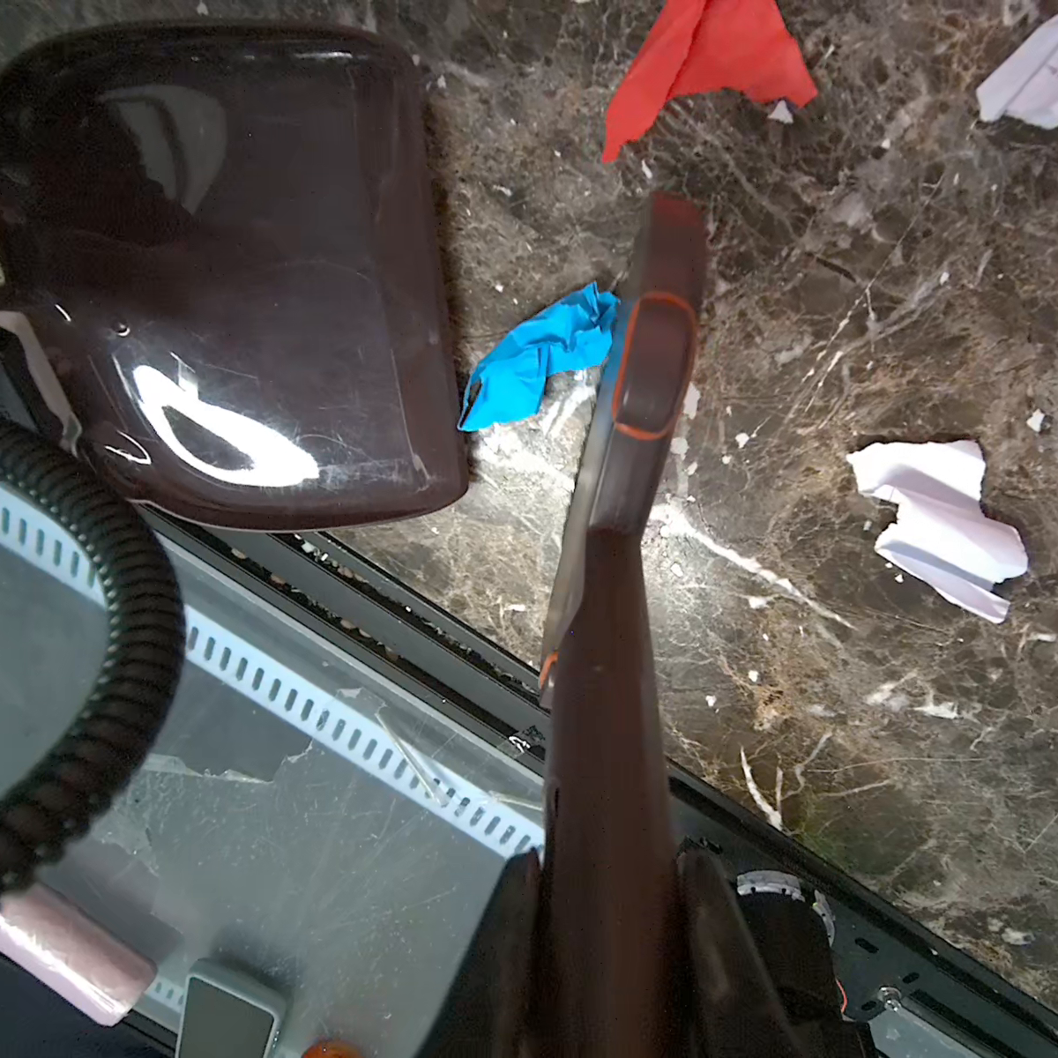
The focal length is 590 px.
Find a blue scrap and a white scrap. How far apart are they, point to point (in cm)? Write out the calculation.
Blue scrap: at (555, 343), depth ≈ 25.2 cm
White scrap: at (942, 541), depth ≈ 24.4 cm
Gap across the image ≈ 17.9 cm
Depth gap = 25.2 − 24.4 = 0.8 cm
Distance = √(gap across the image² + depth gap²) = √(17.9² + 0.8²) = 17.9 cm
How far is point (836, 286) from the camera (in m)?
0.232
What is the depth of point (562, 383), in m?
0.264
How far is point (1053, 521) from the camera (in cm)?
25.2
